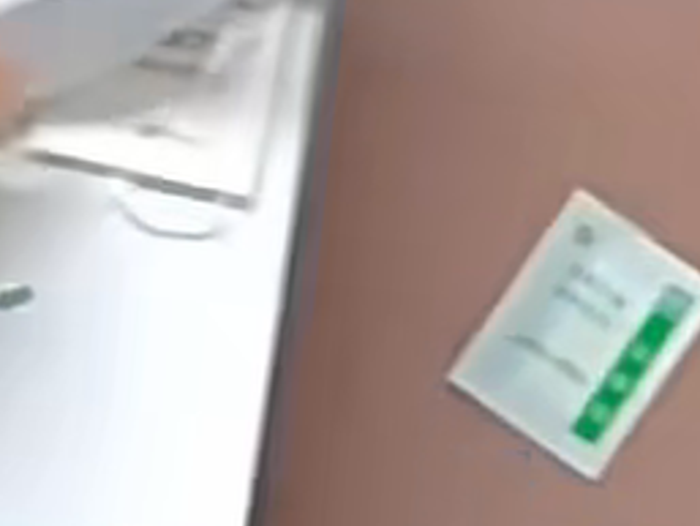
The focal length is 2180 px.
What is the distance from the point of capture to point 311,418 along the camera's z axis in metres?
0.416

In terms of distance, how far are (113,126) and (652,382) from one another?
0.113 m

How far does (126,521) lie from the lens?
40.8 cm

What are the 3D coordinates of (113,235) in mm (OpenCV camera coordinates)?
(-44, -5, 410)

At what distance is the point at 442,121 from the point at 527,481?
0.233 ft

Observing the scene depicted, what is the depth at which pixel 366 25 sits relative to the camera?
1.372 feet

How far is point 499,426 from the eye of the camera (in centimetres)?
41.6

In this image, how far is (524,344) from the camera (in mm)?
417

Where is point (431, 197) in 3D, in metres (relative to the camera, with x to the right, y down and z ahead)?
(0.016, -0.012, 0.418)

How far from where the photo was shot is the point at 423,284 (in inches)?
16.42

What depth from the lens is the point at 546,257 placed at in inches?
16.46

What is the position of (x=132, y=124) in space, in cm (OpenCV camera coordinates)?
(-4.0, -2.6, 40.7)

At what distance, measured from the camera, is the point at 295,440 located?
0.415m

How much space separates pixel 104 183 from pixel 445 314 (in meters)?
0.069

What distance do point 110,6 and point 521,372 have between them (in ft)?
0.338

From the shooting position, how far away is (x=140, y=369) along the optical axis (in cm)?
41.1
